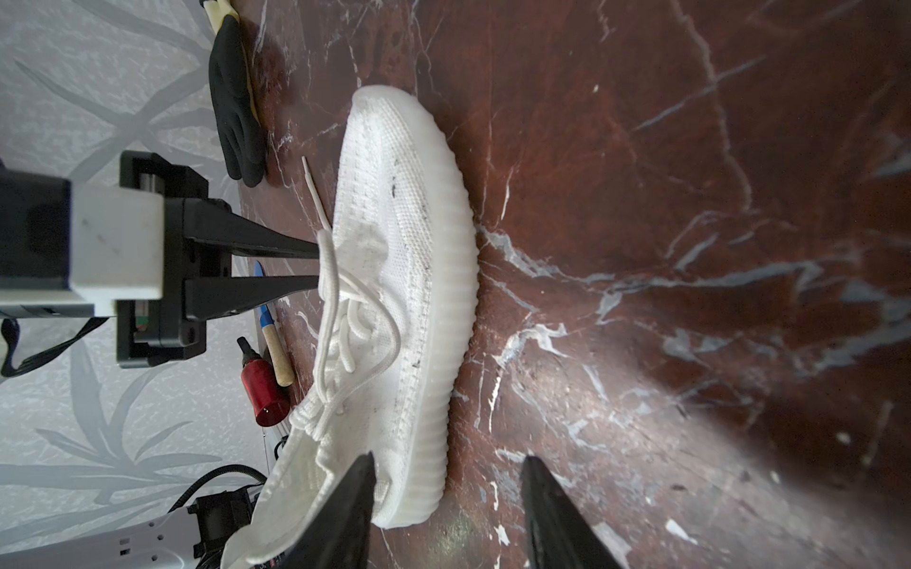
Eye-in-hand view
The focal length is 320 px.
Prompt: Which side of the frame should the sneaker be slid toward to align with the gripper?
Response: Right.

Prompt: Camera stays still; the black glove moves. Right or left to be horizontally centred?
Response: Right.

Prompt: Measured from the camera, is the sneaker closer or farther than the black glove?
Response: Closer.

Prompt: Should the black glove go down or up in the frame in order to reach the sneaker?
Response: Down.

